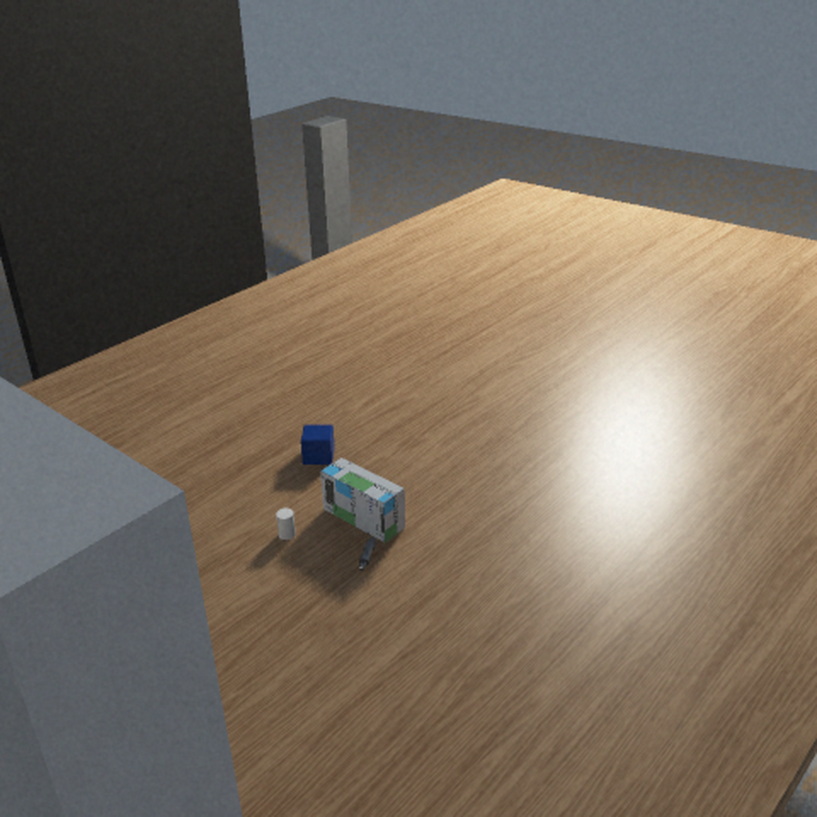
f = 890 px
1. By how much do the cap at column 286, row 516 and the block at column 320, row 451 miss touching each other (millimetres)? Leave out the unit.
120
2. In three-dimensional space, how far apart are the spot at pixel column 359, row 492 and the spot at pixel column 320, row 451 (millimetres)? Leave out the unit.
137
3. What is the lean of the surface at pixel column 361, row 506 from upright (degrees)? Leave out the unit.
0
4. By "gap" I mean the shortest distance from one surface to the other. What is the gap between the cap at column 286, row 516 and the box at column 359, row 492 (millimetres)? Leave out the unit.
47
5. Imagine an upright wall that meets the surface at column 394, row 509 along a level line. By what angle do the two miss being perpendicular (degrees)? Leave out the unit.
90
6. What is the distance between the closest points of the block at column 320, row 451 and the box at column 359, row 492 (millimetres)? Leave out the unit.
63
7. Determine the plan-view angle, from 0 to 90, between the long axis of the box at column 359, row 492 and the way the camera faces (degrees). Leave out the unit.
50
